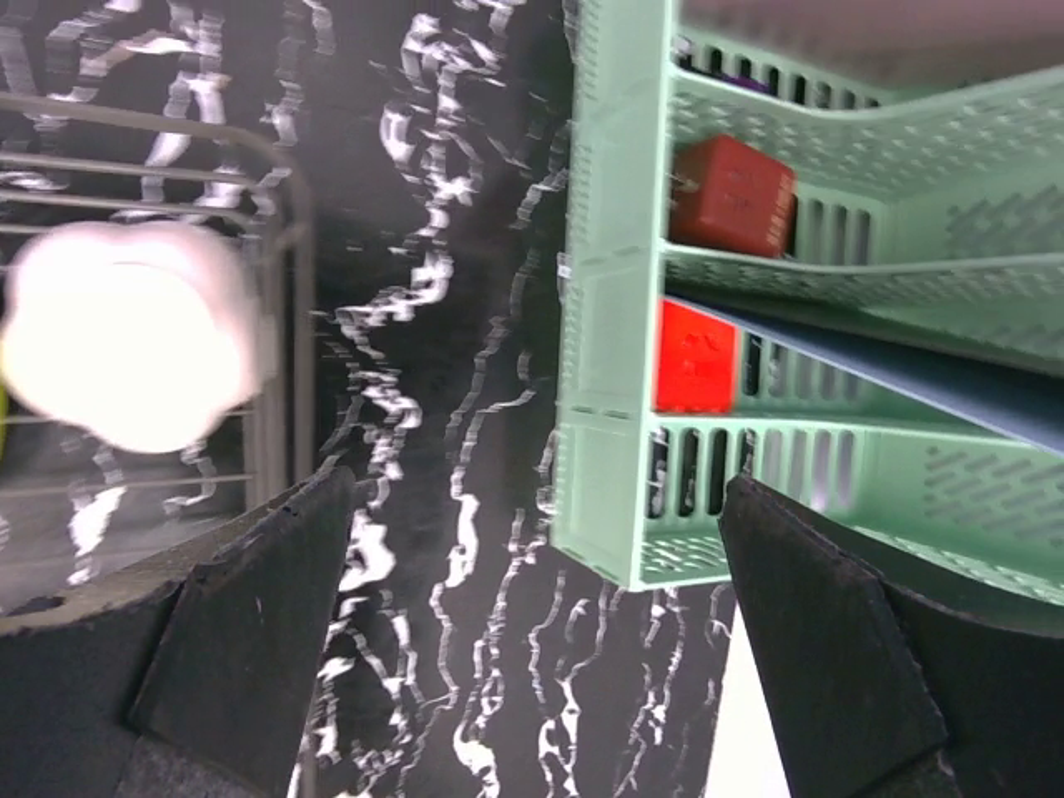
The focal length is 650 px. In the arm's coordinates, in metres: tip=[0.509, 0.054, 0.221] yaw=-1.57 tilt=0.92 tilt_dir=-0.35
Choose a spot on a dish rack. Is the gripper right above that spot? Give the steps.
Dish rack: at (928, 190)
Spot straight below the gripper: (372, 434)
Error right in the picture ≈ 0.365 m
Error up in the picture ≈ 0.156 m
Picture right, in the arm's axes = (cos(yaw), sin(yaw)) = (cos(-1.57), sin(-1.57)) = (0.001, -1.000)
Picture up, in the arm's axes = (-sin(yaw), cos(yaw)) = (1.000, 0.001)
Move = error right × picture right + error up × picture up = 0.365 × (0.001, -1.000) + 0.156 × (1.000, 0.001) = (0.156, -0.365) m
New position = tip + move = (0.509, 0.054) + (0.156, -0.365) = (0.665, -0.311) m
Distance to move = √(0.156² + (-0.365)²) = 0.397 m
Lined up (within 0.02 m)? 0.397 ≥ 0.02, so no
